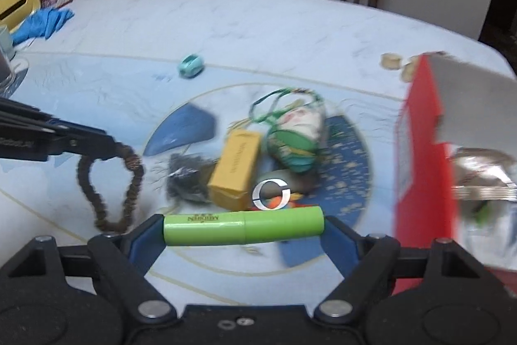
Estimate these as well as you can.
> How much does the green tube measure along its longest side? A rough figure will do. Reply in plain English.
The object referred to as the green tube is roughly 7 cm long.
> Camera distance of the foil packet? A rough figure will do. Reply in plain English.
The estimated depth of the foil packet from the camera is 22 cm.
